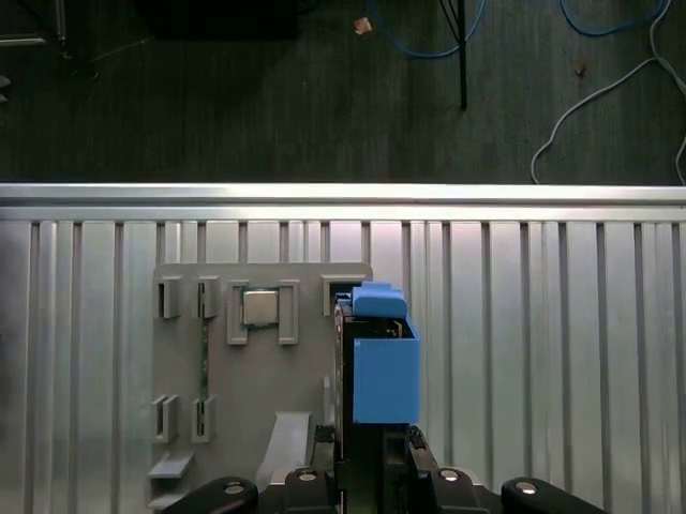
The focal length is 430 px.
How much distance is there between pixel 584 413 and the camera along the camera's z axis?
417 mm

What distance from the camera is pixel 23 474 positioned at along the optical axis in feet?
1.288

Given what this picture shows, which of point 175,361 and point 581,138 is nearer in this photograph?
point 175,361

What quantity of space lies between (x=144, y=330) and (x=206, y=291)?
0.264ft

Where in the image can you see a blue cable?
[432, 56]

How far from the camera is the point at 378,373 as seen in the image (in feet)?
0.392

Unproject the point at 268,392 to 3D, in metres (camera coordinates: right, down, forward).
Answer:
(-0.070, 0.123, 0.397)

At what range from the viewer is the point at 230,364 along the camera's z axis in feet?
1.300

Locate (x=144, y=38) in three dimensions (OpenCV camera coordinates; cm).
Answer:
(-58.9, -66.3, 124.0)

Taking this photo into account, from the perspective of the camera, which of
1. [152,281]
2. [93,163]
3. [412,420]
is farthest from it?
[93,163]

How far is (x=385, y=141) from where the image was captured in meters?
1.257

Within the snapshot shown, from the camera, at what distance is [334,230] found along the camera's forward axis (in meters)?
0.415

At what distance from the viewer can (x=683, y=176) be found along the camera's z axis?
4.251ft

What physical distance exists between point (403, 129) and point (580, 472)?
41.06 inches

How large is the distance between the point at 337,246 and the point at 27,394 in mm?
324

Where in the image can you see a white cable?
(584, 102)

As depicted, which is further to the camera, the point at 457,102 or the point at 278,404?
the point at 457,102

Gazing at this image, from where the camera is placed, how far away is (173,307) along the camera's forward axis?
15.08 inches

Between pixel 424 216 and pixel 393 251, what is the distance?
0.046 meters

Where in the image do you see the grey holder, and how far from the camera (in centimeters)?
(245, 375), 39.7 centimeters
